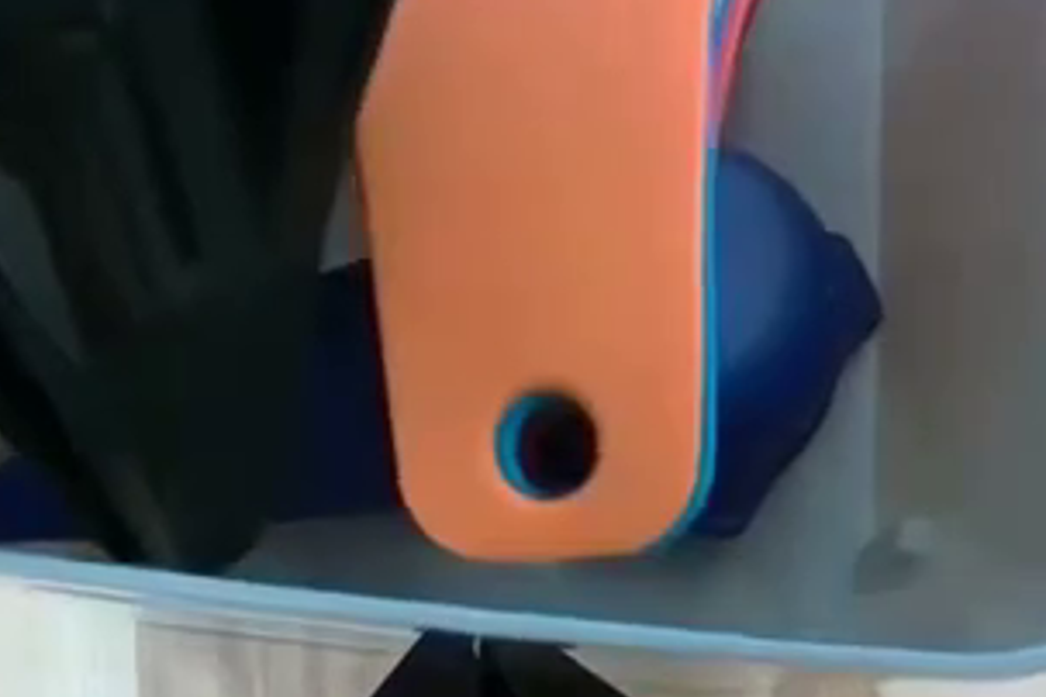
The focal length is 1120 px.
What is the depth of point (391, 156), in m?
0.090
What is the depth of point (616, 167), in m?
0.088
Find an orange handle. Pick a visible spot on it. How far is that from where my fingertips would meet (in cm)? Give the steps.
Where the fingertips would meet: at (469, 671), depth ≈ 11.0 cm
Orange handle: at (547, 191), depth ≈ 8.9 cm
Ahead = object depth - fingertip depth = 8.9 - 11.0 = -2.1 cm
Right of the fingertips ≈ 0.4 cm
Down from the fingertips ≈ -4.2 cm
Distance = sqrt(ahead^2 + right^2 + down^2) = sqrt((-2.1)^2 + 0.4^2 + (-4.2)^2) = 4.7 cm
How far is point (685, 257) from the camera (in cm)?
8.9
